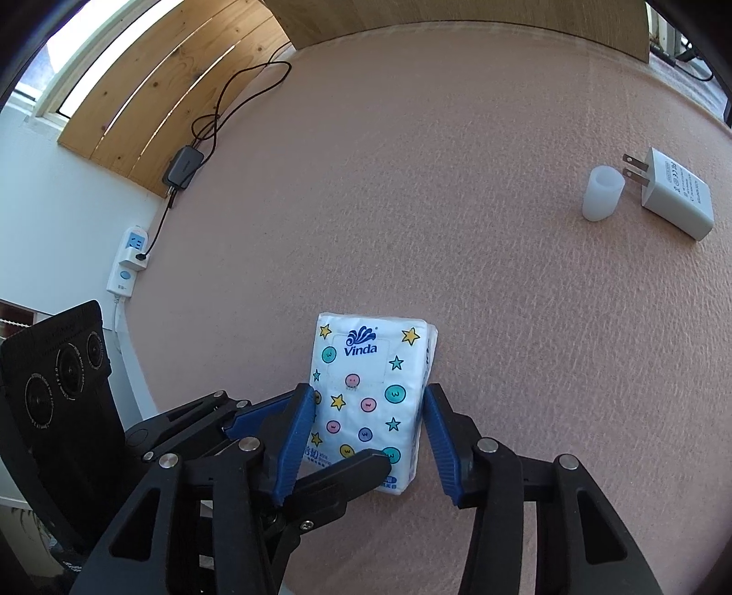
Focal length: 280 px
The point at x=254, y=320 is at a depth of 19.3 centimetres.
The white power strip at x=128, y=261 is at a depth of 32.0 centimetres.
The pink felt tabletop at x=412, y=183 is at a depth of 15.7 centimetres.
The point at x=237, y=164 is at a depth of 27.0 centimetres.
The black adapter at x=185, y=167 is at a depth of 32.4 centimetres.
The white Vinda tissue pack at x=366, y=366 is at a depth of 11.4 centimetres.
